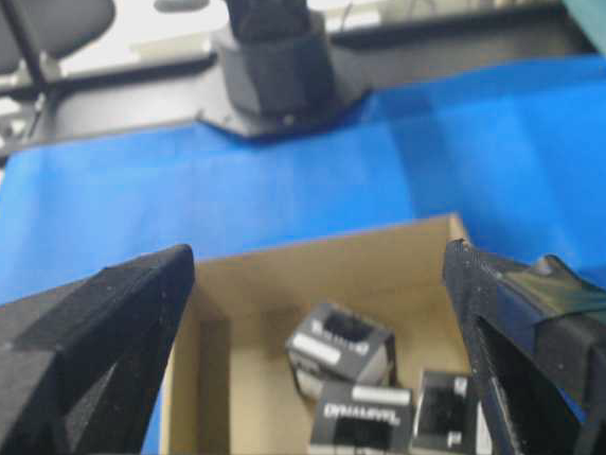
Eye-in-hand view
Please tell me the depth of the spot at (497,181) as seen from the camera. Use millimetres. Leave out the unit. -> 640
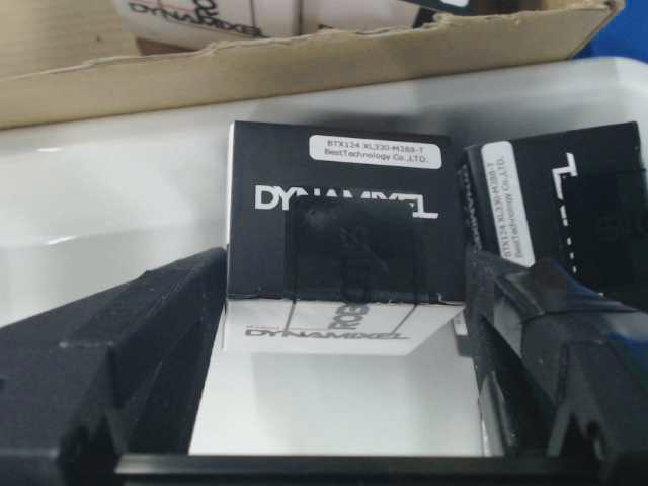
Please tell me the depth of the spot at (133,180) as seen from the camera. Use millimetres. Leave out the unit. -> 199
